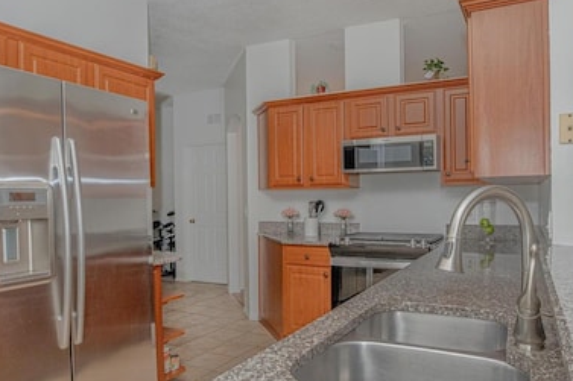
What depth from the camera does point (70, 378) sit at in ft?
6.94

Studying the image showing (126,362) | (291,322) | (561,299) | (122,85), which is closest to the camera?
(561,299)

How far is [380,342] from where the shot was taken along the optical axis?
1.11 meters

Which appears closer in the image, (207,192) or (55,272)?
(55,272)

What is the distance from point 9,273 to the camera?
73.6 inches

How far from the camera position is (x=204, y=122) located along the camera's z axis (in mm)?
6467

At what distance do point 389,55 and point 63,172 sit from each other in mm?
2960

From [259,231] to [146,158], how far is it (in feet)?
7.63

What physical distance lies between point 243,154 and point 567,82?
13.6 feet

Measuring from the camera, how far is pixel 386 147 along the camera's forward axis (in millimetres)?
3777

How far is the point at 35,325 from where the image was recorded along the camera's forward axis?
6.46ft

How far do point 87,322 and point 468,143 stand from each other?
2.87 metres

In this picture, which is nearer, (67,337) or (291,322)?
(67,337)

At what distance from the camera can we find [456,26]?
3.97 m

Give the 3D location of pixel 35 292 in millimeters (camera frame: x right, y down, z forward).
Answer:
(-1073, 439, 1969)

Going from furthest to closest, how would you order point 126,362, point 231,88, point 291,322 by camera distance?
point 231,88 > point 291,322 > point 126,362

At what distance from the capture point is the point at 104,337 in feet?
7.53

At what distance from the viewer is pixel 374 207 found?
4241mm

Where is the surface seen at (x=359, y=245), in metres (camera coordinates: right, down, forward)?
(0.57, 0.43, 3.52)

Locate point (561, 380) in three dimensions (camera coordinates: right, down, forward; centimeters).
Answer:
(48, 33, 76)

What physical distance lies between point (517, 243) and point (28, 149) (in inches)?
128

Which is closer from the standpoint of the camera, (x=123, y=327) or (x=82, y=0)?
(x=123, y=327)

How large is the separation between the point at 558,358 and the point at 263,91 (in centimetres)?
417
